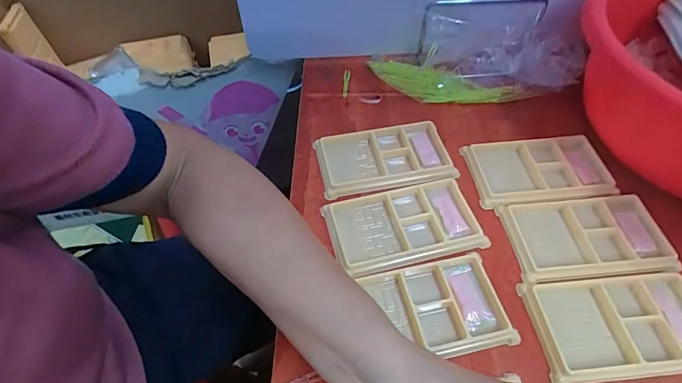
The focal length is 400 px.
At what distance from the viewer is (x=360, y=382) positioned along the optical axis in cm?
21.5

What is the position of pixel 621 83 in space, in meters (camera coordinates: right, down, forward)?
(0.283, -0.109, 0.399)

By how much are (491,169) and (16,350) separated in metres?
0.409

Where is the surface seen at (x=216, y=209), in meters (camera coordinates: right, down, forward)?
(-0.081, 0.012, 0.259)

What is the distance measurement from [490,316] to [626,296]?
0.374 ft

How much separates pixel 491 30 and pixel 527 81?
0.074 meters

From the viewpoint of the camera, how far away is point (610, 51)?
403 millimetres

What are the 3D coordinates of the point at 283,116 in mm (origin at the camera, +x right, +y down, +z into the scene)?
(-88, -116, 605)

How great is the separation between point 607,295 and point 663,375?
0.206 ft

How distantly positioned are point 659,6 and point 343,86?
367 mm

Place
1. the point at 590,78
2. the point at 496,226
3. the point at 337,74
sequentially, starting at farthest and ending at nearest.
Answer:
the point at 337,74 > the point at 590,78 > the point at 496,226

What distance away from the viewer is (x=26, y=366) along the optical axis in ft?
0.695

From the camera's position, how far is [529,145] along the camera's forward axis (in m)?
0.418

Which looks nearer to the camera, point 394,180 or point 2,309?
point 2,309

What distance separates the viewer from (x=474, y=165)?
1.390 feet

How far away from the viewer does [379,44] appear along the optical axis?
0.805m

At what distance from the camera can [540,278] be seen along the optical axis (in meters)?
0.332

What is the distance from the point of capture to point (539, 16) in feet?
1.492

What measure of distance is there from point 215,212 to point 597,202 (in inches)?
13.69

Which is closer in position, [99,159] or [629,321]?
[99,159]

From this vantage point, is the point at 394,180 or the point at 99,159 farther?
the point at 394,180

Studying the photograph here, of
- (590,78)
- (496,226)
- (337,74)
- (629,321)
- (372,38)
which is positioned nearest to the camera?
(629,321)

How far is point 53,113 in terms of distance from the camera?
8.04 inches
